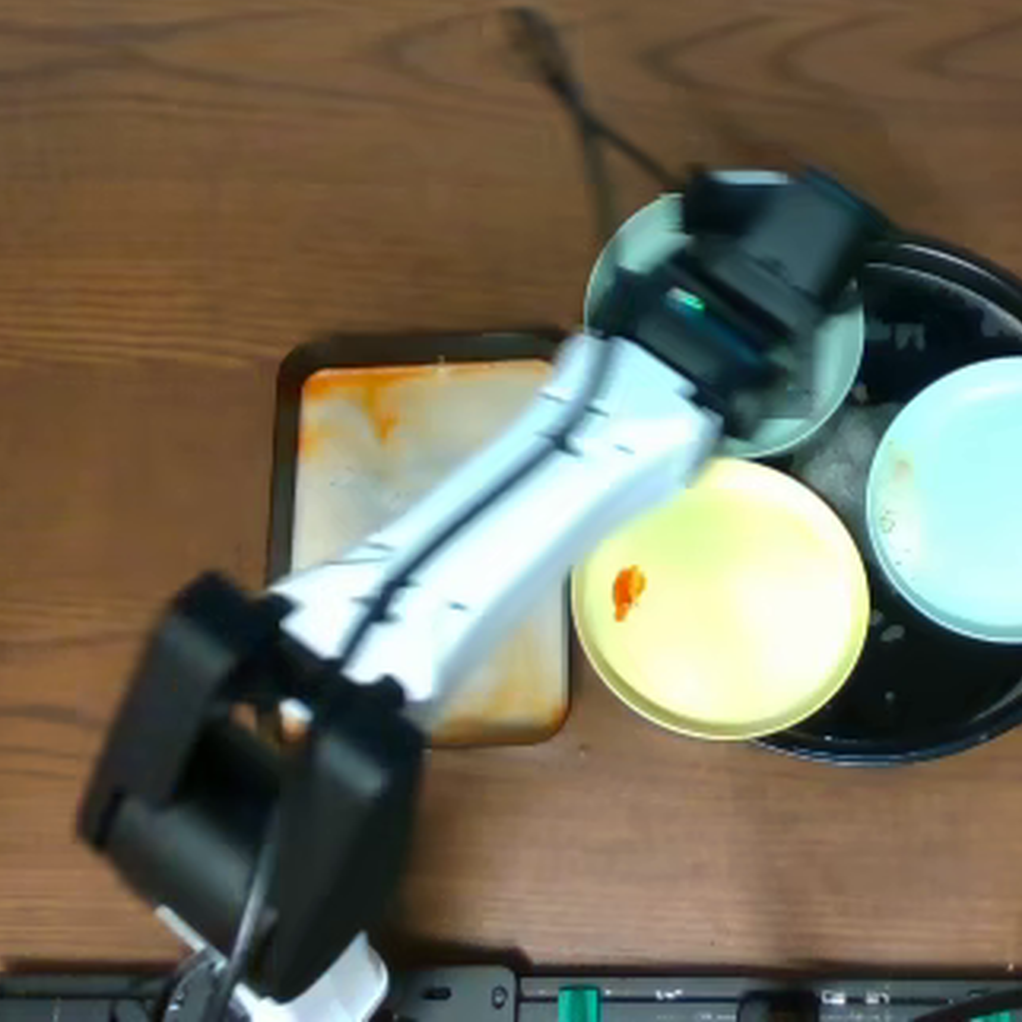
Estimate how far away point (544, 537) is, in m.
0.496
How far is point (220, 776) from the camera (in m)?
0.474
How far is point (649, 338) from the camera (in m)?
0.562
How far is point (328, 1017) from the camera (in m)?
0.636
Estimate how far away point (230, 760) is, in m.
0.479
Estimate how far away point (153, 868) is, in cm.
46.9
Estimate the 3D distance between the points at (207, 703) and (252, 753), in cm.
5.0
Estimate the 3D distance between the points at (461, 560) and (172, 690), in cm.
9.8
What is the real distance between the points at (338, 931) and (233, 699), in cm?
8.7
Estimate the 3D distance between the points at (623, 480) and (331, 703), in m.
0.130
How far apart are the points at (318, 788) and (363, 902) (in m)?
0.067
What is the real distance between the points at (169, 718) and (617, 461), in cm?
17.3
